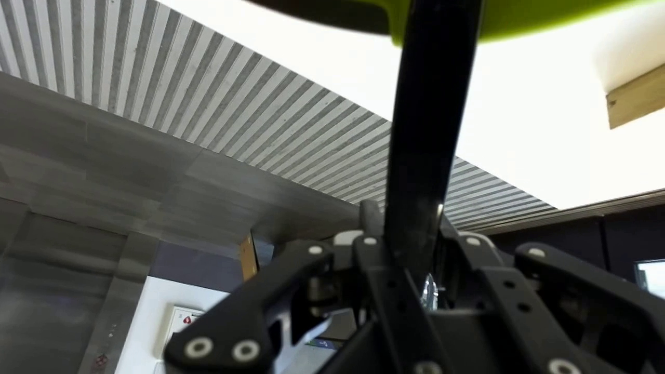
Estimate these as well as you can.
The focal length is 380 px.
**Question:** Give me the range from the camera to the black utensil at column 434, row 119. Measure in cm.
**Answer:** 11.4

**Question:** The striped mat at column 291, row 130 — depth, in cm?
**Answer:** 189.5

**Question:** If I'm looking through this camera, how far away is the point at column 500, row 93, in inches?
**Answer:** 10.0

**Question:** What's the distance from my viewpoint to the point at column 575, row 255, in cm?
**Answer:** 223.1

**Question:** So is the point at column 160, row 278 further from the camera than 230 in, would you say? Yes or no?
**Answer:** No

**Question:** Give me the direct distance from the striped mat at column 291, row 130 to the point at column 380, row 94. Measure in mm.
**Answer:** 1651

